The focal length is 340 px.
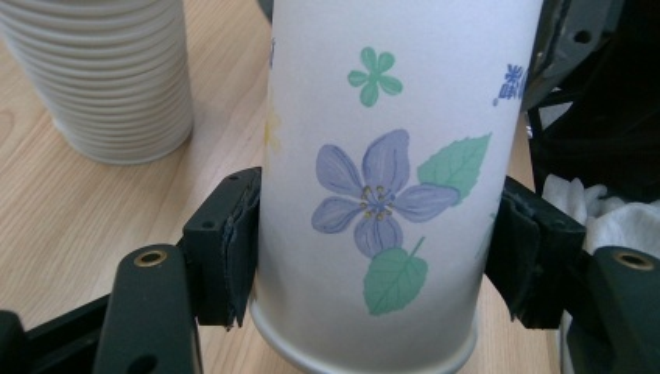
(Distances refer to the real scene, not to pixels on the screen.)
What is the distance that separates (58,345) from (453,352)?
0.082m

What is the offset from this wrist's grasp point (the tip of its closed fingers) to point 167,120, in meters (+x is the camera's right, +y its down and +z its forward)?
(-0.098, -0.042, 0.069)

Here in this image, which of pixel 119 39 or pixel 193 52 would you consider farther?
pixel 193 52

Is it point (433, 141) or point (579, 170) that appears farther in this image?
point (579, 170)

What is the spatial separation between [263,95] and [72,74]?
126 mm

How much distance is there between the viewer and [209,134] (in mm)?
216

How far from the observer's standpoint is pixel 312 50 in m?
0.063

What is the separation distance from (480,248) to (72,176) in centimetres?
20.2

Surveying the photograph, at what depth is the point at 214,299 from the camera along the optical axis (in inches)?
2.88

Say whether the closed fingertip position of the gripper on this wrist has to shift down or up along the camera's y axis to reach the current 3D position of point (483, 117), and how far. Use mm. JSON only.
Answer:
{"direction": "up", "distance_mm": 20}

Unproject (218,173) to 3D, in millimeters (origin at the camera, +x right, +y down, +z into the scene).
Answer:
(-66, -8, 203)

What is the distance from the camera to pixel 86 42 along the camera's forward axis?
0.126m

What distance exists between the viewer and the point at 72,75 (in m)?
0.137

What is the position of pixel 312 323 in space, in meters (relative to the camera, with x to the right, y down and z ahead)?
(-0.004, 0.031, 0.076)

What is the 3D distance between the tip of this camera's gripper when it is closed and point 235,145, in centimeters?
13.0

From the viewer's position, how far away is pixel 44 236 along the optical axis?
6.35 inches

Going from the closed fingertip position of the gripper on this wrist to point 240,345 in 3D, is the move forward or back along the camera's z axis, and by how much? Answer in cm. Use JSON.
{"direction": "forward", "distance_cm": 4.6}

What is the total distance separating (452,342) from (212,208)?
0.214ft

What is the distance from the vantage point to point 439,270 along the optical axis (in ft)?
0.233

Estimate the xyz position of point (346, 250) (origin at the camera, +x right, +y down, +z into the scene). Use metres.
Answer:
(0.004, 0.013, 0.069)

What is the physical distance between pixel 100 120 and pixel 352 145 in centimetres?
15.1

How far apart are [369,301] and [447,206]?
1.01 inches

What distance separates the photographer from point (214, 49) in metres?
0.258

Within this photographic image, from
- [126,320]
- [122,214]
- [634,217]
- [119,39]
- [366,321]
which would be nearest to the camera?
[126,320]

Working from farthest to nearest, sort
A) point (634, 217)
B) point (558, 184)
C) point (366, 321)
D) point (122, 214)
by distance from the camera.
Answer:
point (558, 184) > point (634, 217) > point (122, 214) > point (366, 321)

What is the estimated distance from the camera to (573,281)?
2.70 inches

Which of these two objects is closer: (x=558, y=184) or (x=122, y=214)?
(x=122, y=214)
